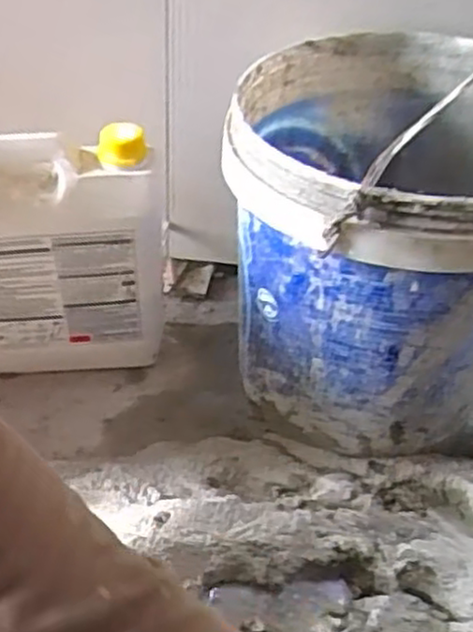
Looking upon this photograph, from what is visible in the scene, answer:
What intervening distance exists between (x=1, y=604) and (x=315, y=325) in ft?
1.30

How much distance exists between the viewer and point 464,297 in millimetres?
584

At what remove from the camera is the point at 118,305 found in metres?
0.75

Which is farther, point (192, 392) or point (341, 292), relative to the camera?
point (192, 392)

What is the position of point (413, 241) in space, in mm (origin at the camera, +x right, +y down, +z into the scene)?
(121, -49, 532)

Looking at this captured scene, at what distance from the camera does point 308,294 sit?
61.1 centimetres

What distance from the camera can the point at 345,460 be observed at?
71.9cm

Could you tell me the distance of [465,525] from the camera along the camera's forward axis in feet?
2.17

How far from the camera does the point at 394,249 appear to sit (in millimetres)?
539

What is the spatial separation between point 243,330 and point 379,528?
0.760 feet

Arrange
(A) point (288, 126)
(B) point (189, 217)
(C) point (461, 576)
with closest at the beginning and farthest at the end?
(C) point (461, 576) → (A) point (288, 126) → (B) point (189, 217)

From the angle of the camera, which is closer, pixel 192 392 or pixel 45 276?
pixel 45 276

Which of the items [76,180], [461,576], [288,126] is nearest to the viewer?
[461,576]

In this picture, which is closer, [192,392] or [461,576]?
[461,576]

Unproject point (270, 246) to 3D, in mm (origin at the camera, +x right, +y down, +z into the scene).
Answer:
(26, -55, 619)

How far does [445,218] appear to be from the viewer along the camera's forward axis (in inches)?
20.72

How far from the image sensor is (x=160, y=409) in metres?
0.78

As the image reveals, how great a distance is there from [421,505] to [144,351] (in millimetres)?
331

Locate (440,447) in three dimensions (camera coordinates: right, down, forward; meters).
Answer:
(0.207, 0.138, 0.761)

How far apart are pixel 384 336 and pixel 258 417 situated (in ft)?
0.68

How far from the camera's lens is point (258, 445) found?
0.74m

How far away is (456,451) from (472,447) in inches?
0.71

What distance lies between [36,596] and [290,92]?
57.5cm
